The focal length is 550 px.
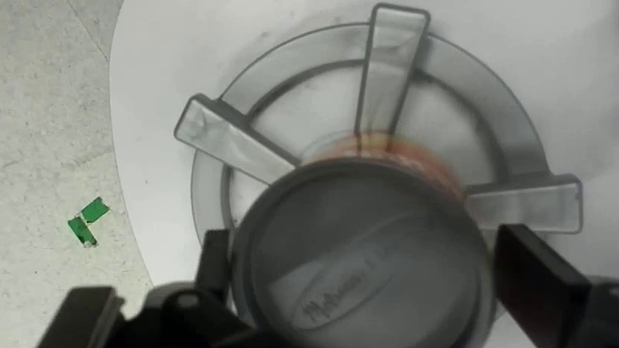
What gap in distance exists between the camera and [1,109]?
75.0cm

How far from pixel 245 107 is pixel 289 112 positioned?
0.018 meters

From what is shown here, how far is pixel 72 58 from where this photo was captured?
0.716m

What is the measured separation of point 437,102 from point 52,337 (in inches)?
5.81

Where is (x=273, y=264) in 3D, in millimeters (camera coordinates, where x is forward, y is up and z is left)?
(142, -24, 10)

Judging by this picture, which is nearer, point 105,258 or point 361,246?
point 361,246

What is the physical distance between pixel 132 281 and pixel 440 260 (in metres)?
0.702

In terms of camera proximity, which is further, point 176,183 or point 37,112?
point 37,112

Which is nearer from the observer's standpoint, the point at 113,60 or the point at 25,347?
the point at 113,60

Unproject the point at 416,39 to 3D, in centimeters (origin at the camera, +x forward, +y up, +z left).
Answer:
(19.1, 4.5, -3.6)

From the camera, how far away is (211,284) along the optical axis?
0.124 m

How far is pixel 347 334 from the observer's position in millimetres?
139

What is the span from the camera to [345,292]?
140mm

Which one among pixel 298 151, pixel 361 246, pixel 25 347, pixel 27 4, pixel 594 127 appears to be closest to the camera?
pixel 361 246

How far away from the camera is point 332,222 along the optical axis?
0.461ft

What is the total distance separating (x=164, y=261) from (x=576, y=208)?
0.543 feet

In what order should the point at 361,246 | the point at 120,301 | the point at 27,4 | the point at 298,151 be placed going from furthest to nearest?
the point at 27,4
the point at 298,151
the point at 361,246
the point at 120,301

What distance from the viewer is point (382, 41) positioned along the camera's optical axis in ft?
0.634

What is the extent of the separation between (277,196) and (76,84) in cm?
66.6

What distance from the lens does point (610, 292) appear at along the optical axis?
124 millimetres

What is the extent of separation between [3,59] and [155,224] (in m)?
0.631

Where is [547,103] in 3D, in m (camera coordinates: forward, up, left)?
(0.195, 0.024, -0.080)

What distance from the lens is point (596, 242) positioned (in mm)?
203
